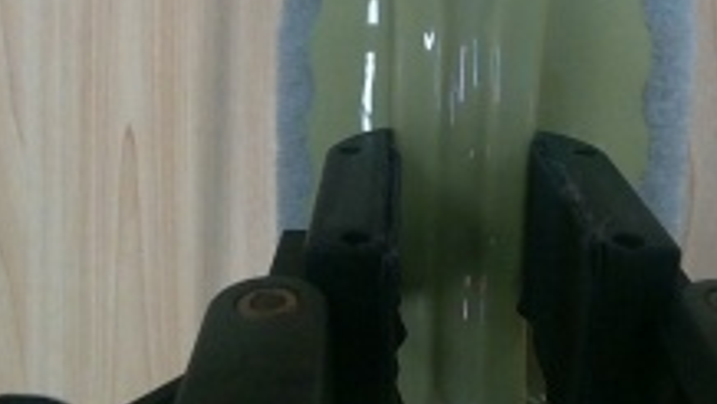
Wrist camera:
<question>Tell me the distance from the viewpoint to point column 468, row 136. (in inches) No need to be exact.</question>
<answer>4 in</answer>
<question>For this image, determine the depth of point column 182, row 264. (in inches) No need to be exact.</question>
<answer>9 in</answer>
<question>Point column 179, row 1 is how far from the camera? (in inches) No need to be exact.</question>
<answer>8 in</answer>
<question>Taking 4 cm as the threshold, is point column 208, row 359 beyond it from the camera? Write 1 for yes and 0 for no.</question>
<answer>1</answer>
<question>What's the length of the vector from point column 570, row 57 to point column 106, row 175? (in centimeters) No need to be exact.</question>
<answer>17 cm</answer>
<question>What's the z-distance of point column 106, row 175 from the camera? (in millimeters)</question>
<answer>233 mm</answer>
